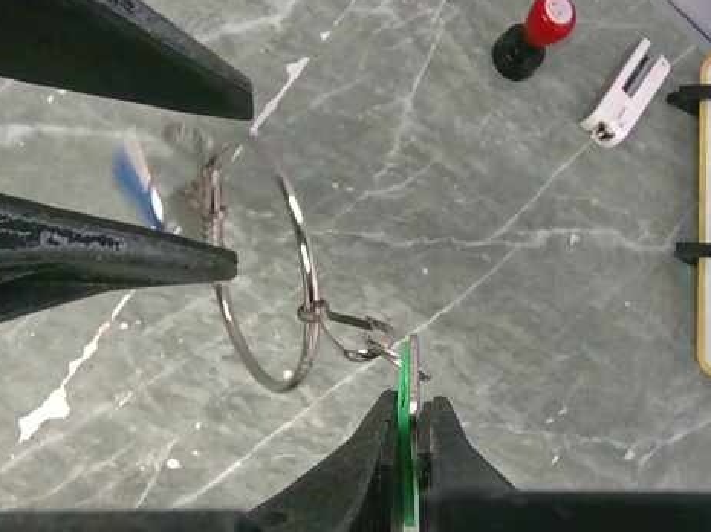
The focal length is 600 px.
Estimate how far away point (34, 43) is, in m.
0.117
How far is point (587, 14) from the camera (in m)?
0.544
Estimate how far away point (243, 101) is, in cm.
14.0
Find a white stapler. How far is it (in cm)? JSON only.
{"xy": [624, 100], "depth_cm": 51.7}
